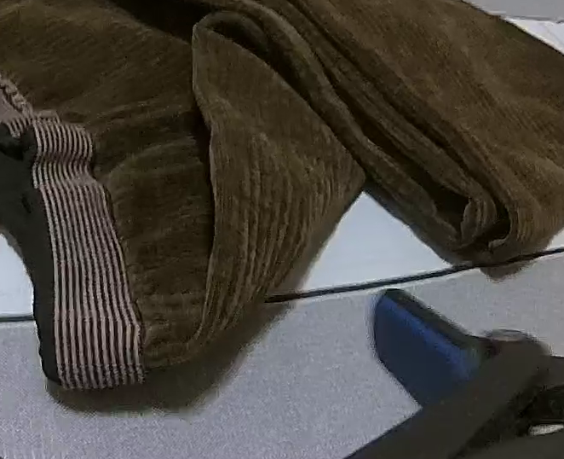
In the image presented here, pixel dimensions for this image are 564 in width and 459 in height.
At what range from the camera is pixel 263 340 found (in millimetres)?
326

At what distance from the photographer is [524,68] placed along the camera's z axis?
1.692 ft

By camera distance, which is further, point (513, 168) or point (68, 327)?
point (513, 168)

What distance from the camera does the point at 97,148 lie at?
363 mm

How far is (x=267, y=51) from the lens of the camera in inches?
16.84

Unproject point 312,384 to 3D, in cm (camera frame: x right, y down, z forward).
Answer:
(1.7, 7.8, 31.6)

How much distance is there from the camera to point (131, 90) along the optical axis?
41.9 centimetres

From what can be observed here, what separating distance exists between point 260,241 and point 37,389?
127 millimetres

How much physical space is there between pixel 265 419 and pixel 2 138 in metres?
0.22

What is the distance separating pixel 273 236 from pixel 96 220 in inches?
3.59

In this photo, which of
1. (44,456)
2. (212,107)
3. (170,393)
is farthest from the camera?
(212,107)

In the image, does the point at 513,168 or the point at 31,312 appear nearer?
the point at 31,312

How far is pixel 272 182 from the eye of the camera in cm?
33.4

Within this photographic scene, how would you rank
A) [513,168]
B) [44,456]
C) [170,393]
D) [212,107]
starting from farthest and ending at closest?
[513,168] > [212,107] > [170,393] > [44,456]

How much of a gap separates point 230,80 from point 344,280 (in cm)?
14.2

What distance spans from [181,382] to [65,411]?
0.187 feet

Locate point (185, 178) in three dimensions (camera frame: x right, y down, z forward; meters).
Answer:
(-0.055, -0.029, 0.360)

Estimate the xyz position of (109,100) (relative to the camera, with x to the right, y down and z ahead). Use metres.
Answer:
(-0.115, -0.086, 0.410)

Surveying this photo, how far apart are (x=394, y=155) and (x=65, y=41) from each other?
0.24 m

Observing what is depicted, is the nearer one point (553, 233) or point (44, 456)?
point (44, 456)

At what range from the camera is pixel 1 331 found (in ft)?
0.94

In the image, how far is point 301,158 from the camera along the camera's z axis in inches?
14.27

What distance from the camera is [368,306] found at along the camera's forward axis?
35.8 cm
